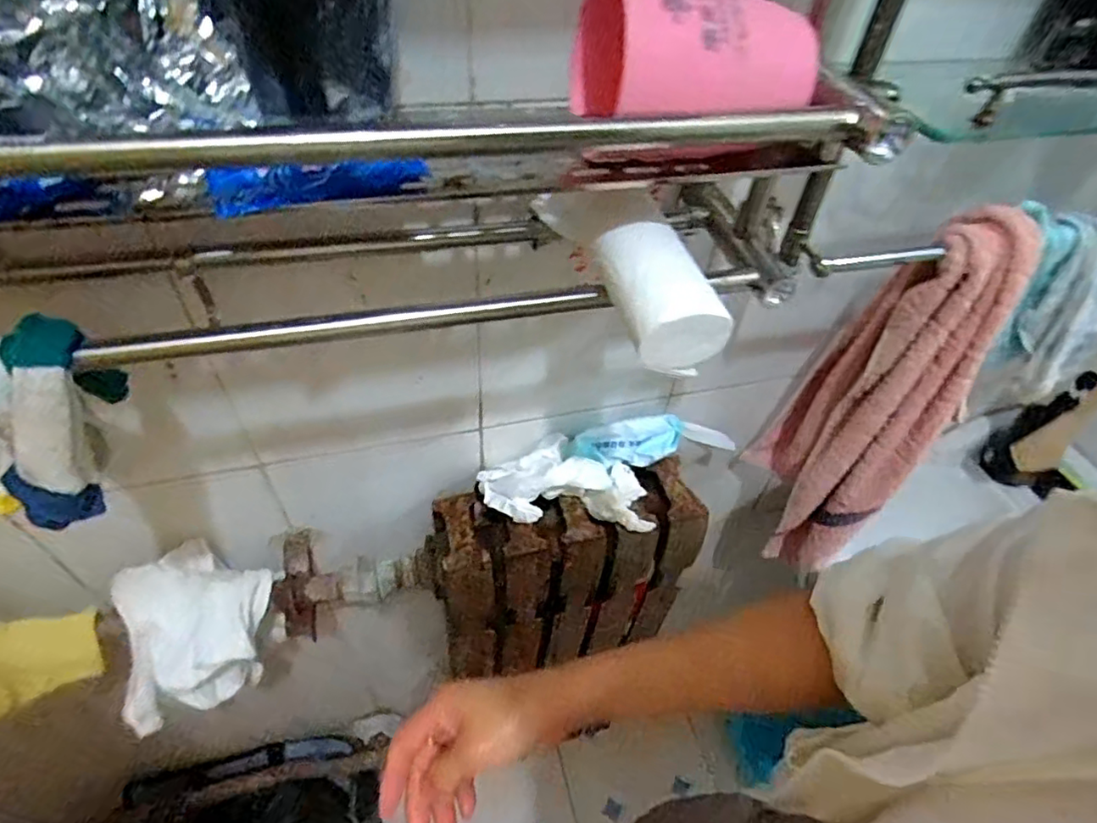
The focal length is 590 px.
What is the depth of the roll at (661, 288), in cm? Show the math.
Endpoints: (614, 228), (700, 364)
True size ≈ 8.7 cm
Size in pixels = √((700 − 614)² + (364 − 228)²) = 161 px
Depth = focal length × true size ÷ size in pixels = 590 × 8.7 ÷ 161 = 31.9 cm
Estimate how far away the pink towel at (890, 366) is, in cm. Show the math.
Endpoints: (1039, 233), (764, 551)
True size ≈ 40.6 cm
Size in pixels = √((1039 − 764)² + (551 − 233)²) = 420 px
Depth = focal length × true size ÷ size in pixels = 590 × 40.6 ÷ 420 = 57.0 cm
